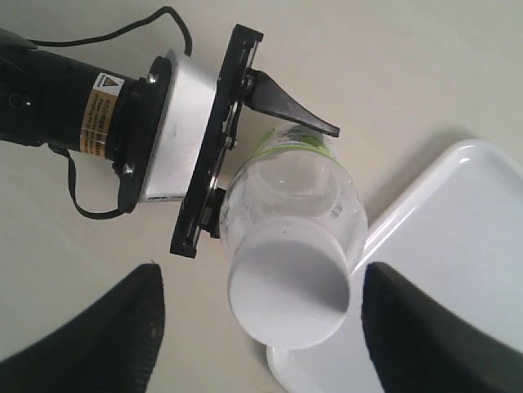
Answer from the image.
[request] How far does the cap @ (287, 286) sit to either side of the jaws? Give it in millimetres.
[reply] About 7 mm to the right, I think.
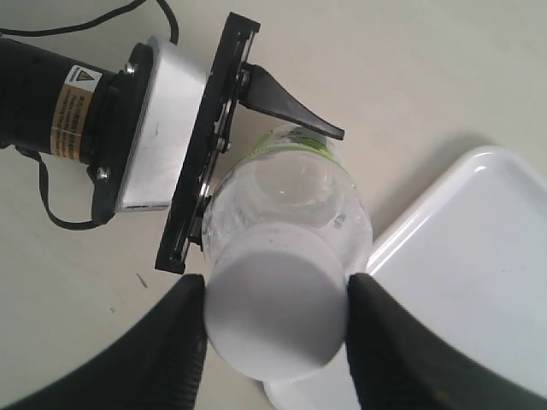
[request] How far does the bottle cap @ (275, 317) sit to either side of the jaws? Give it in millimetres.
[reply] About 1 mm to the left, I think.
